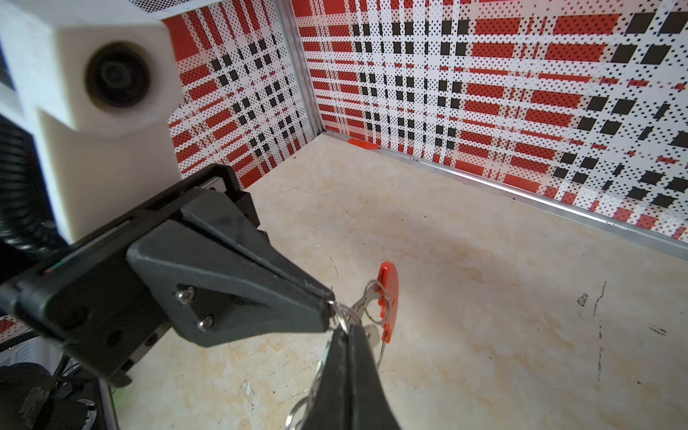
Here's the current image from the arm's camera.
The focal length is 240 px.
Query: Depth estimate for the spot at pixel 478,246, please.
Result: About 44.1 cm from the camera.
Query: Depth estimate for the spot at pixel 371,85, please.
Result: About 64.5 cm from the camera.
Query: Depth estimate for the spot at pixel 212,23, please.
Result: About 55.9 cm from the camera.
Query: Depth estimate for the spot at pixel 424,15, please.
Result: About 46.4 cm from the camera.
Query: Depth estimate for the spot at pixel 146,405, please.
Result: About 36.4 cm from the camera.
